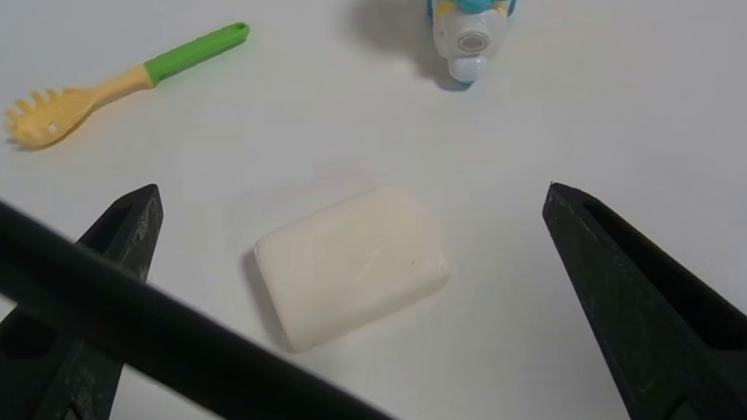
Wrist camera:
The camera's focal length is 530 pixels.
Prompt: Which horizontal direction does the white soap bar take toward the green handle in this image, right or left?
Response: left

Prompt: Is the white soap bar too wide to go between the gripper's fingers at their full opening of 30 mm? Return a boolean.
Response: true

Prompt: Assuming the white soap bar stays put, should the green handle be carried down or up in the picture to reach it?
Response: down

